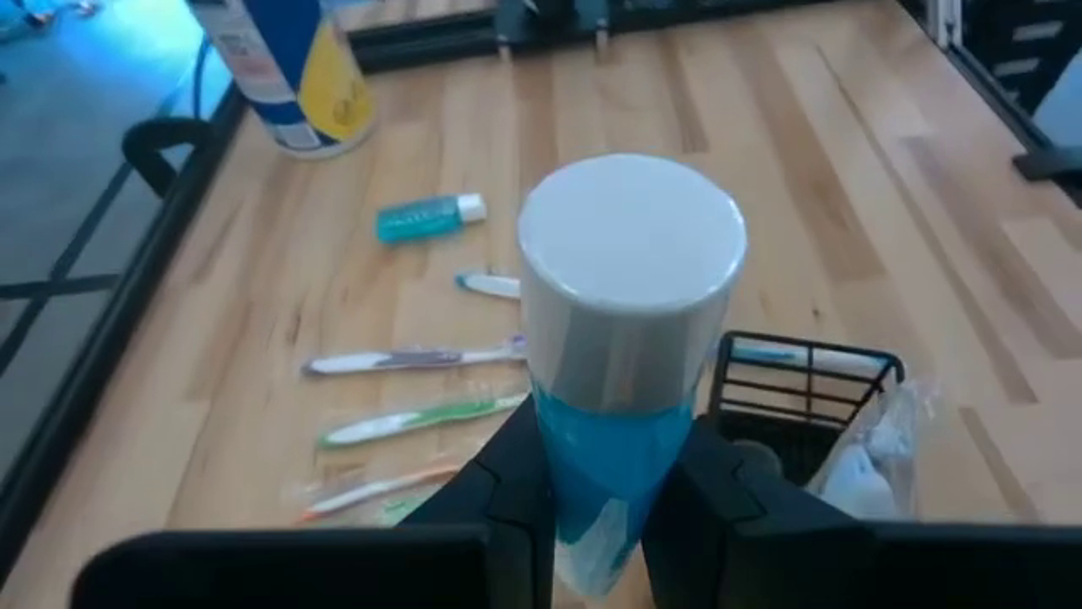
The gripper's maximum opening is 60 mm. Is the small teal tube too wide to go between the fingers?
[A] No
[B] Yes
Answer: A
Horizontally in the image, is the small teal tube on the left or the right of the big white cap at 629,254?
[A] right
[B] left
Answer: B
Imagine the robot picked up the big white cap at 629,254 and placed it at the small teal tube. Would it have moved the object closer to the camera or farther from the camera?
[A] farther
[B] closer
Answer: A
